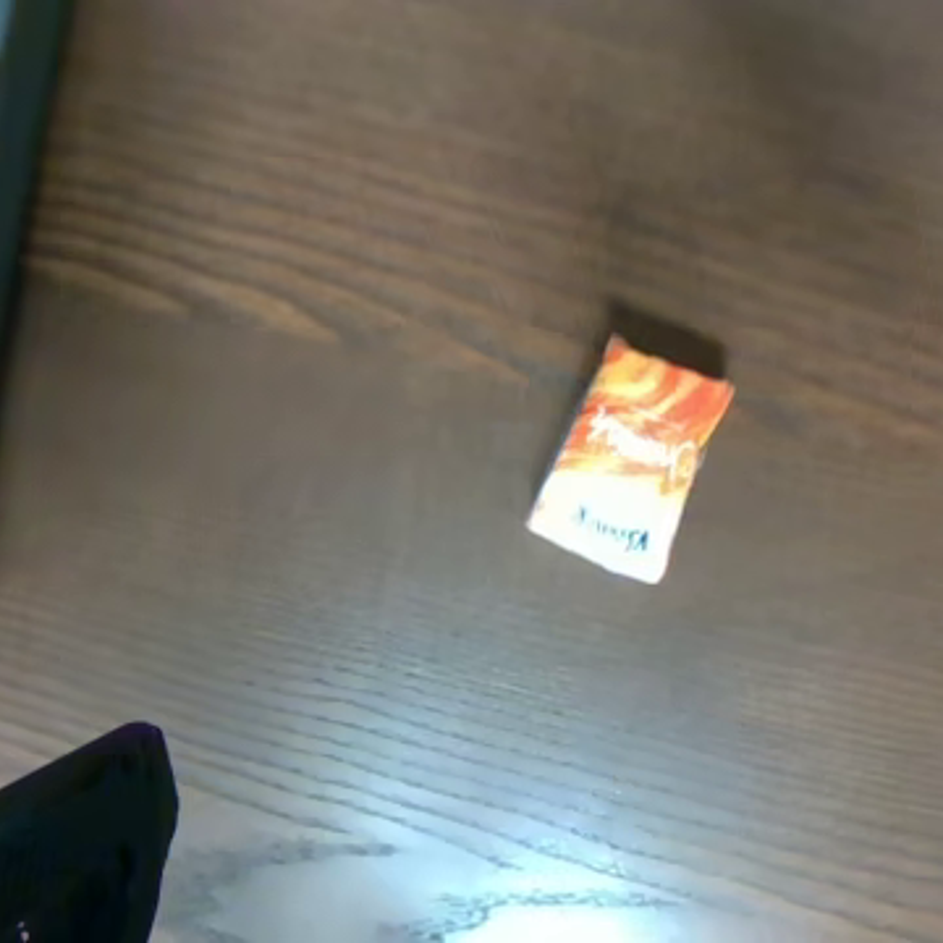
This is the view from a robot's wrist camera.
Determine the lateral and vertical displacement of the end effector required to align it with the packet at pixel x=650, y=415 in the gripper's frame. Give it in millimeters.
25 millimeters right, 38 millimeters down

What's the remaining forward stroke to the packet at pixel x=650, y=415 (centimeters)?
~19.8 centimeters

